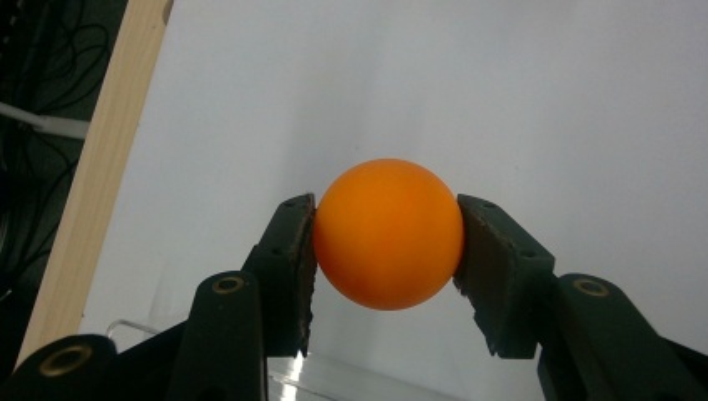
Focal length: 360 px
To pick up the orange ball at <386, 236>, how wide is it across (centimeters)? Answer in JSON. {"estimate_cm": 3.4}
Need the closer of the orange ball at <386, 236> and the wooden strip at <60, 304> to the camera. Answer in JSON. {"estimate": "orange ball"}
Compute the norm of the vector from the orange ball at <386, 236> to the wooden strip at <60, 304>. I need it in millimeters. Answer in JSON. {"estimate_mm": 463}
